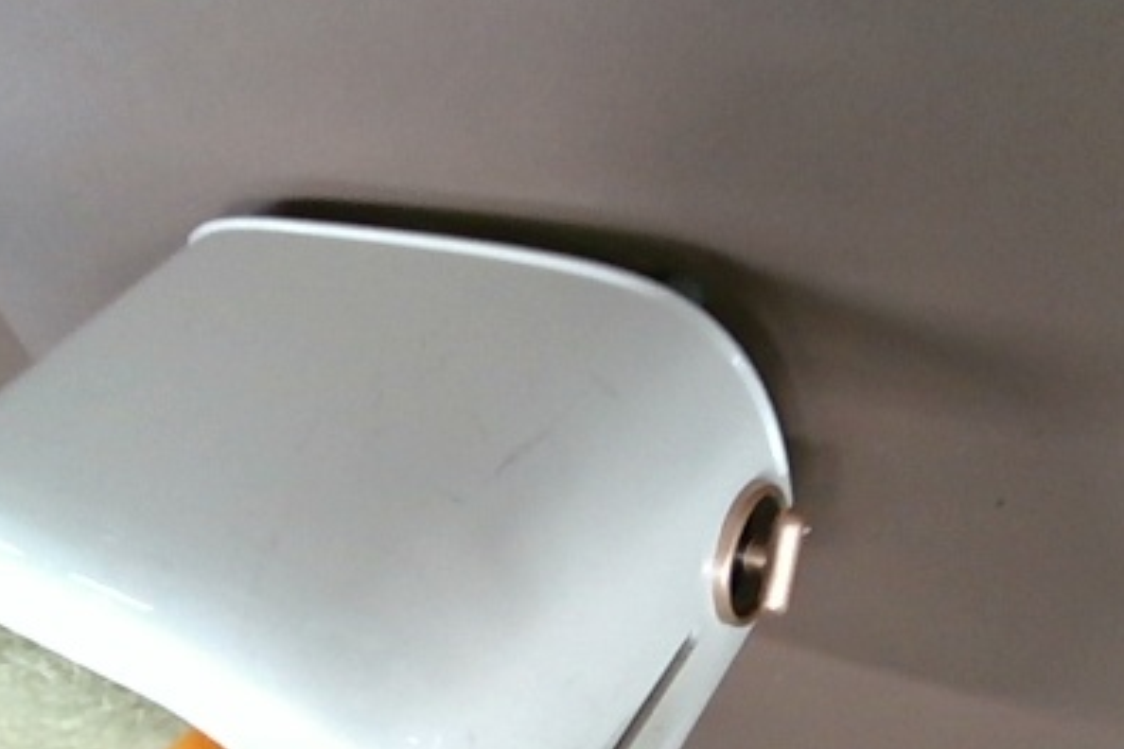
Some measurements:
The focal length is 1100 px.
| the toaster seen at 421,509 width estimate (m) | 0.21 |
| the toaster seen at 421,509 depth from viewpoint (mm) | 239 |
